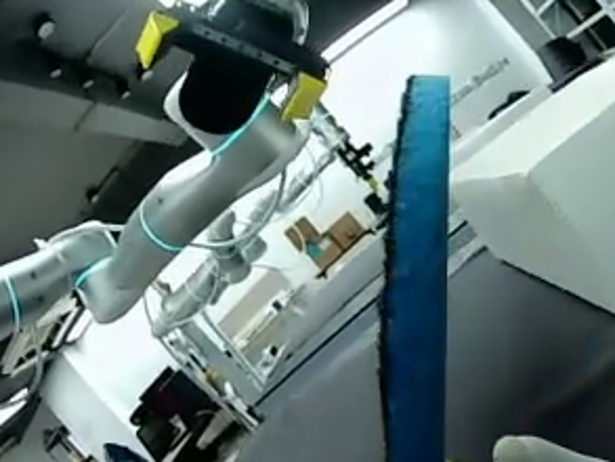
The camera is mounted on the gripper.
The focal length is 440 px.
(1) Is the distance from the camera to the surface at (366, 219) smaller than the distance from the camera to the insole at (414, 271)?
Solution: no
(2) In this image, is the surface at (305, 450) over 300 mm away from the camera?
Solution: yes
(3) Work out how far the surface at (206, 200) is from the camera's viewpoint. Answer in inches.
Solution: 22.7 in
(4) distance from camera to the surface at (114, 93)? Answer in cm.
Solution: 343.5 cm
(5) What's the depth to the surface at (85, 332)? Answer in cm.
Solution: 542.0 cm
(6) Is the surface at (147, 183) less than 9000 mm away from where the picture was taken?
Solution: yes
